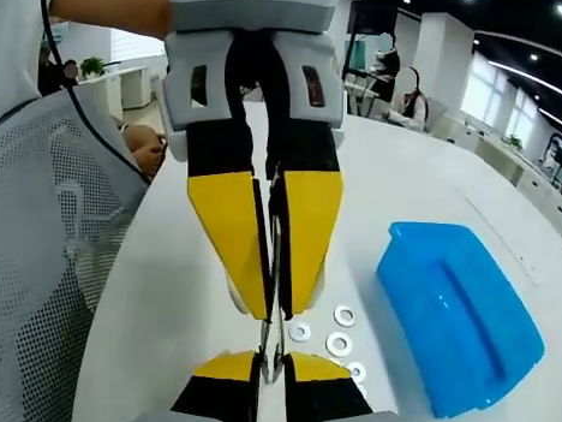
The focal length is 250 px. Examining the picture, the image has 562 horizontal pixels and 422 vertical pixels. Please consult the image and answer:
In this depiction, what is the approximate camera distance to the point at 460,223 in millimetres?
344

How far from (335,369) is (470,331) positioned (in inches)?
7.61

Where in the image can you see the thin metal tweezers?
[270,333]

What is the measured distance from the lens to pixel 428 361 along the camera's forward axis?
0.14 meters

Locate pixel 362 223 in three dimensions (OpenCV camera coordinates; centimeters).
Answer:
(9.6, 1.3, 29.1)

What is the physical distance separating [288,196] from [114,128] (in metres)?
0.28

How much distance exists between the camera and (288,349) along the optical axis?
15.4cm

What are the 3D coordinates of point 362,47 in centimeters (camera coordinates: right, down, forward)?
(61.7, -126.7, 158.6)

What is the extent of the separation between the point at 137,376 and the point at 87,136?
239 millimetres

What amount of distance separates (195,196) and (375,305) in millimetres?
181

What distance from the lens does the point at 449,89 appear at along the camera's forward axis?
10.757ft

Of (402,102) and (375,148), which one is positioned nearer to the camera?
(375,148)

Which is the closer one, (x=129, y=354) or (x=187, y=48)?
(x=187, y=48)

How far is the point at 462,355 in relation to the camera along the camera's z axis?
0.11 meters

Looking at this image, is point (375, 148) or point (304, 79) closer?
point (304, 79)

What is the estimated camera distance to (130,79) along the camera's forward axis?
9.819 feet

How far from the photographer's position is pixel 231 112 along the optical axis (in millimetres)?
85

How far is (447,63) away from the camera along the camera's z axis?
9.723 ft

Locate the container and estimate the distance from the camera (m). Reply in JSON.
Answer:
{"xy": [458, 318], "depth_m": 0.186}
